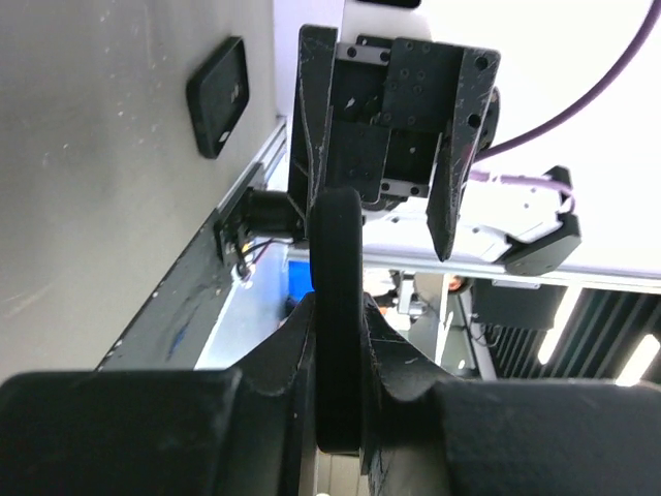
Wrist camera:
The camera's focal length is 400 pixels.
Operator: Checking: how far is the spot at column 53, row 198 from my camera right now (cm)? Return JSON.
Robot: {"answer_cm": 20}
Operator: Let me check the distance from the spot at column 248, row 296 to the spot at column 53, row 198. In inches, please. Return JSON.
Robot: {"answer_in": 16}
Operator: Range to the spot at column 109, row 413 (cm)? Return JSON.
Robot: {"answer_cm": 3}
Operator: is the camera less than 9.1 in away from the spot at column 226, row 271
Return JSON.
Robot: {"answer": false}
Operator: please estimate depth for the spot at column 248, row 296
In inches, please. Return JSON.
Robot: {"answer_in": 23}
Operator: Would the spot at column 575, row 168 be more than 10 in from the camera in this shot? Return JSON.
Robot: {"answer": true}
